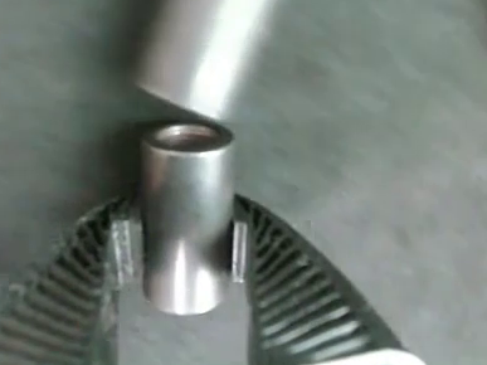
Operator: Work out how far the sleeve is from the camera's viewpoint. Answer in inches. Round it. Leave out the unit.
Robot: 4
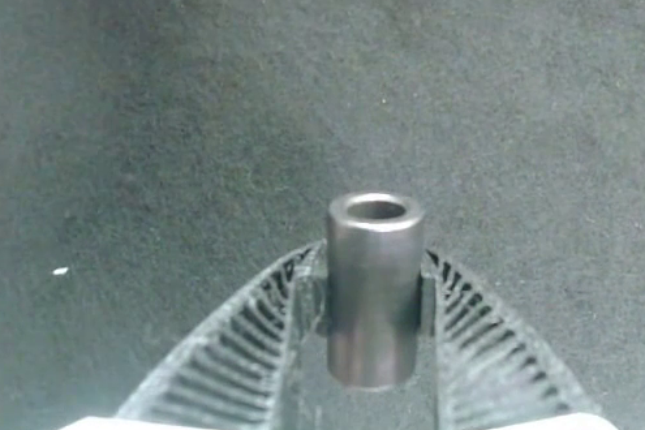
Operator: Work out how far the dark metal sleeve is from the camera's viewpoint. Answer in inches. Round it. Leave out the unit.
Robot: 5
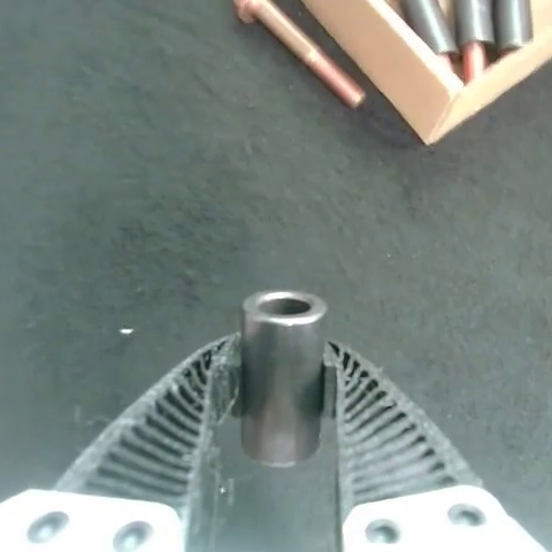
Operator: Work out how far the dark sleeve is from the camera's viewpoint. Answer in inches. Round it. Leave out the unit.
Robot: 5
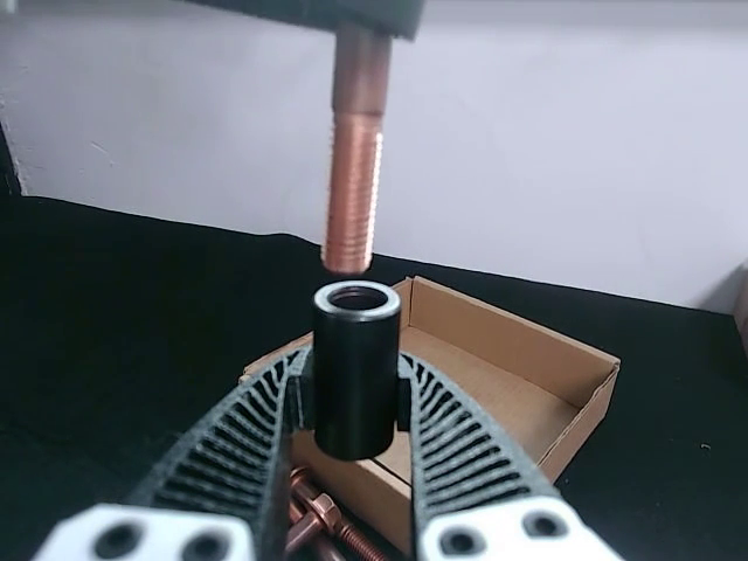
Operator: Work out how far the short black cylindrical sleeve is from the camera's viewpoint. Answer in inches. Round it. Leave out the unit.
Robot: 4
